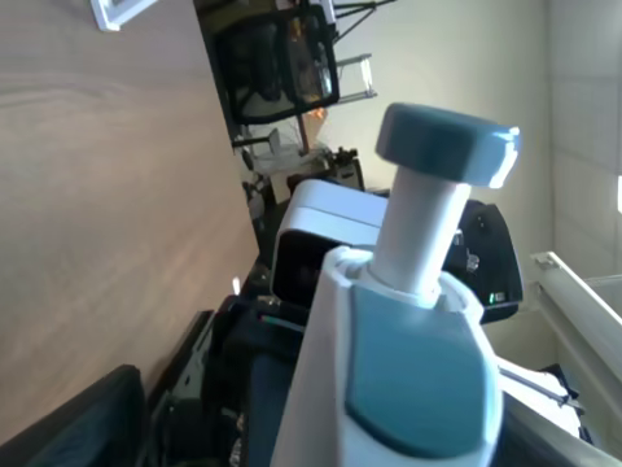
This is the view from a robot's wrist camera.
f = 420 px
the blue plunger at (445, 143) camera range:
5.0 centimeters
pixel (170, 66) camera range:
67.3 centimeters
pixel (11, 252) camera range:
31.2 centimeters
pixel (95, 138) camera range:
44.4 centimeters
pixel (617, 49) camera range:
356.0 centimeters
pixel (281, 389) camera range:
15.7 centimeters
